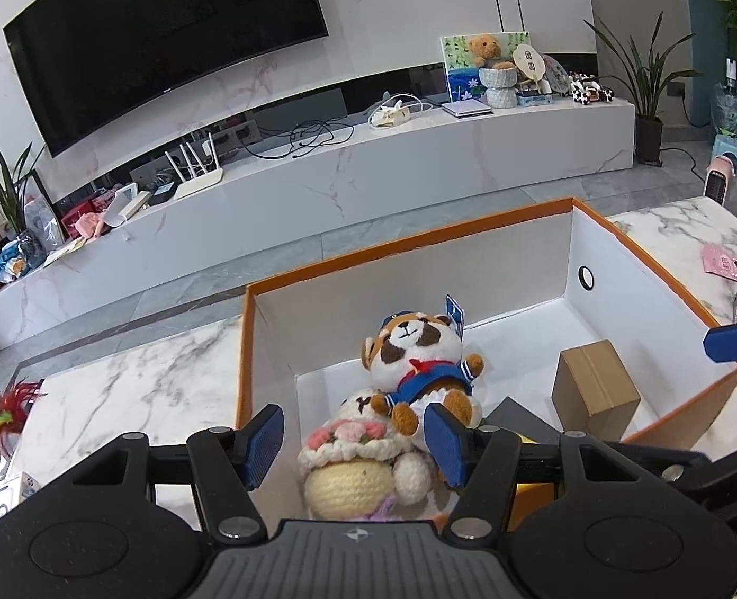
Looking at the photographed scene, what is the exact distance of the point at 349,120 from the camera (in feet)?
4.724

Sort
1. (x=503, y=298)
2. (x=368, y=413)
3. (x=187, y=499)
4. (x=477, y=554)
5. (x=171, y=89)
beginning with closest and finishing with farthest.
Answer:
(x=477, y=554) → (x=368, y=413) → (x=187, y=499) → (x=503, y=298) → (x=171, y=89)

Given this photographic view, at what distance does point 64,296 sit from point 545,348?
1.833 metres

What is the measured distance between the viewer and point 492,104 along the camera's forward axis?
4.319ft

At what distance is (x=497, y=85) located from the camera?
1254 mm

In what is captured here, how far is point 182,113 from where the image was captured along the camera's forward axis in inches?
50.57

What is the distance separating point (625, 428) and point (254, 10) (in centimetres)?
143.2

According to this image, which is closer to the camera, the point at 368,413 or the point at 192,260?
the point at 368,413

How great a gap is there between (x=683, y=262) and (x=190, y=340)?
62.3 cm

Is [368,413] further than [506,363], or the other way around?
[506,363]

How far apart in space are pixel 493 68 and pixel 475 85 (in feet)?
0.455

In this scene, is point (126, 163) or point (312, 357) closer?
point (312, 357)

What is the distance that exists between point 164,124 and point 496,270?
147.9 centimetres

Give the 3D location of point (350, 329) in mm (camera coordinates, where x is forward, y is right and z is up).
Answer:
(342, -15, -26)

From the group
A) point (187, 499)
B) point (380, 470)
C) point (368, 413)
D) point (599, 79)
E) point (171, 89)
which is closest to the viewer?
point (380, 470)

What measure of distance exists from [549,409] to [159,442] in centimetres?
36.2

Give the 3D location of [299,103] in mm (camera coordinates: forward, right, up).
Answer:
(1389, -262, 765)

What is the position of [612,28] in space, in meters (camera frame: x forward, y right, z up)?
(1.199, 1.100, 1.229)

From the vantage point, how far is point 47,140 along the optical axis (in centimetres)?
108.6

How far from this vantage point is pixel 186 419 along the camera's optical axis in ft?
1.170

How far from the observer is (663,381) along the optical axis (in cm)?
23.4

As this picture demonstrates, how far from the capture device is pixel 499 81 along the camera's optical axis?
48.64 inches

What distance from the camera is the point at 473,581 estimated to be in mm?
42
